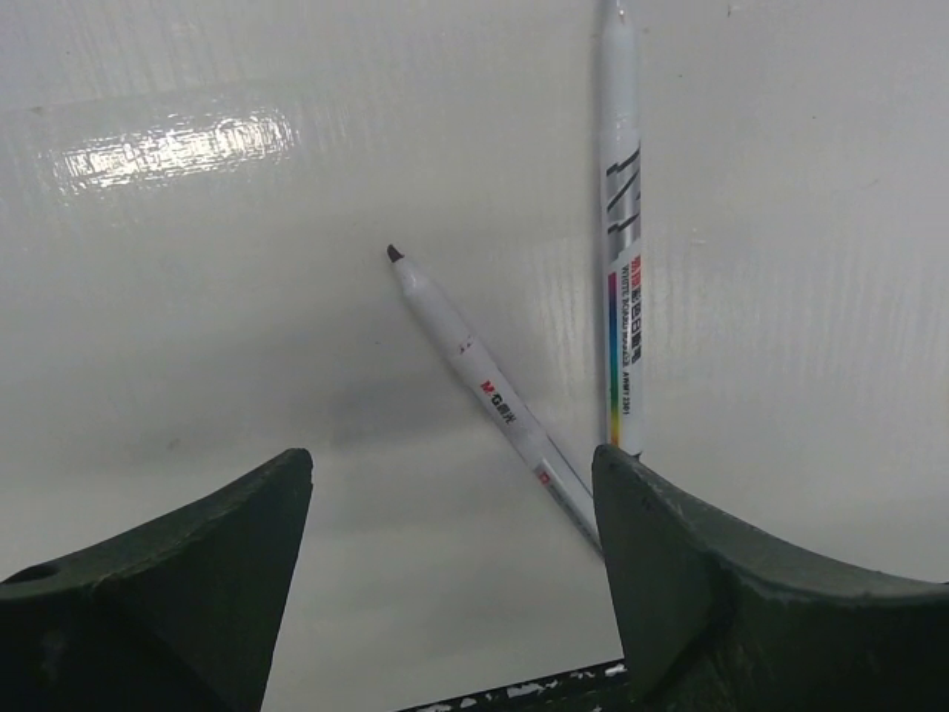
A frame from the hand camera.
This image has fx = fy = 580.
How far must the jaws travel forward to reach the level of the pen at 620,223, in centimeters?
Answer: 4
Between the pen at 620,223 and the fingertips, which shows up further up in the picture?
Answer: the pen at 620,223
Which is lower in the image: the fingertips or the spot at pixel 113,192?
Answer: the fingertips
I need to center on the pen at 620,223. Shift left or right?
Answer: right
